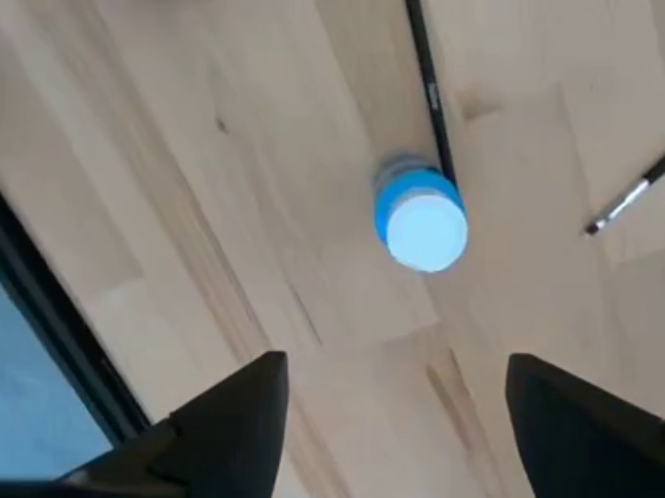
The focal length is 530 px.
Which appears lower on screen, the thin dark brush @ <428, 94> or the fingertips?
the fingertips
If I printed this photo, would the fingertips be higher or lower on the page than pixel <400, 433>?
higher
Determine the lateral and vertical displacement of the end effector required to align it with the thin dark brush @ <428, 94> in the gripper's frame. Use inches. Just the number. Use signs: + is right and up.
(1.0, 2.1)
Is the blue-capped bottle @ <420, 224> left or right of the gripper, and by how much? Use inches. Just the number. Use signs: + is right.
0.4
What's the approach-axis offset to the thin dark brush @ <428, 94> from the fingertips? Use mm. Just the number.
170
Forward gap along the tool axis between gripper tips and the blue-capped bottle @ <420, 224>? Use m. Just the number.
0.074
